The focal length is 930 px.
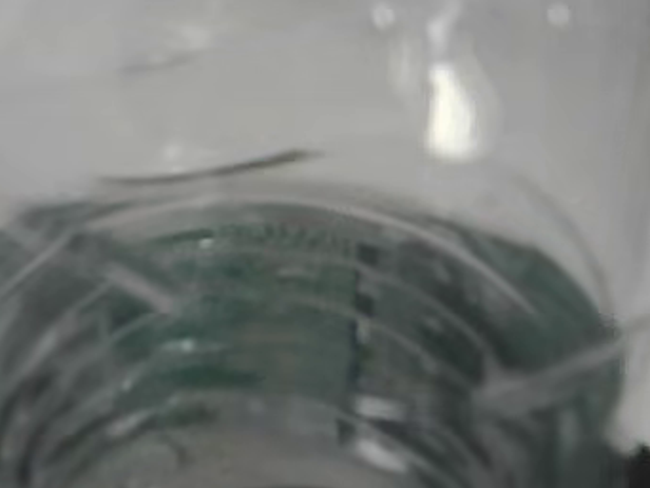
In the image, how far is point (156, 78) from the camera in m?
0.349

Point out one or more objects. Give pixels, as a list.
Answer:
- bottle (291, 278)

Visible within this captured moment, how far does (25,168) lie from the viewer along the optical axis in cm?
28.4

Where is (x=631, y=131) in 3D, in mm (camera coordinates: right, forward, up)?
(114, 360, 43)

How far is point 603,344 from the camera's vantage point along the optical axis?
254mm

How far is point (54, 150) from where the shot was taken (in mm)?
295

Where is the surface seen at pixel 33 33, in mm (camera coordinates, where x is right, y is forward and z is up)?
(-121, 373, 87)

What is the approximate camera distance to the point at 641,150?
34.9 cm

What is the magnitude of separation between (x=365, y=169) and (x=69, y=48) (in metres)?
0.136

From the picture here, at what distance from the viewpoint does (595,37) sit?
0.441 meters

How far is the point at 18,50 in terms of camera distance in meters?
0.357

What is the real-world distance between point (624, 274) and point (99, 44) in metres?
0.216

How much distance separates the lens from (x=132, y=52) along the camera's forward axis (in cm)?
36.8

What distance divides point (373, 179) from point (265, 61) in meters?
0.094
